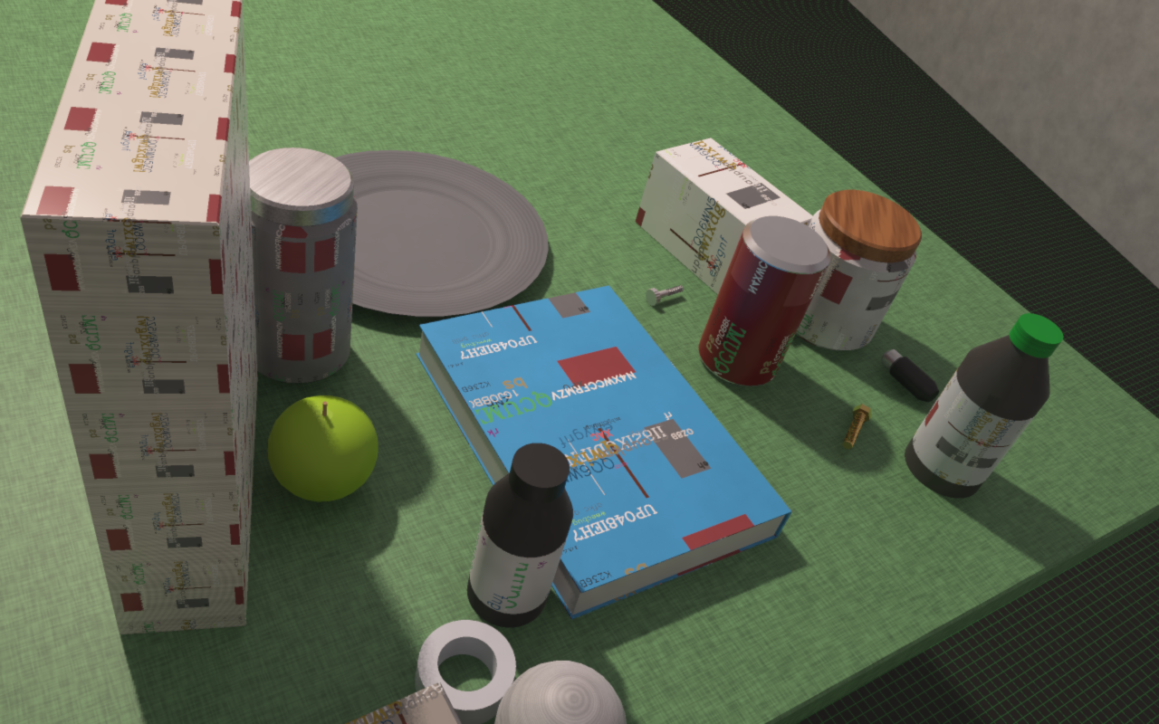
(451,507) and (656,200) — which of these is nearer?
(451,507)

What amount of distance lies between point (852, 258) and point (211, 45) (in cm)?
49.4

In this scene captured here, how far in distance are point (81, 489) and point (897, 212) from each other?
2.041 feet

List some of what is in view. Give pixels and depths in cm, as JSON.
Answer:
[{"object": "bolt", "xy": [657, 295], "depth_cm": 78.9}, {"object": "bottle", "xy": [984, 409], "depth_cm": 64.9}]

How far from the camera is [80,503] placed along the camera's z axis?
555 millimetres

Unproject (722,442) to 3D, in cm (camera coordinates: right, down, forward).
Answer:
(9.8, 5.5, 65.6)

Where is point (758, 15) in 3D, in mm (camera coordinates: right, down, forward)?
(688, -1332, 3660)

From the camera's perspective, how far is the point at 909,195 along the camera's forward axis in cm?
286.6

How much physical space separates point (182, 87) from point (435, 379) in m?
0.317

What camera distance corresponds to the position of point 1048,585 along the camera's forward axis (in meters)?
1.845

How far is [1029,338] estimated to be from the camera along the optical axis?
62.2 centimetres

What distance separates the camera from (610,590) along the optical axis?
1.868 feet

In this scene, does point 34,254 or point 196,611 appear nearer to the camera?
point 34,254

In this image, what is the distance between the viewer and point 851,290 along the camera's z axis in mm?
754

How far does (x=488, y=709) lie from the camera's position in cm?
49.9

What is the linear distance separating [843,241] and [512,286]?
0.854ft

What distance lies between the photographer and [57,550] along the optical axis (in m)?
0.531

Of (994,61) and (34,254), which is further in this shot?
(994,61)
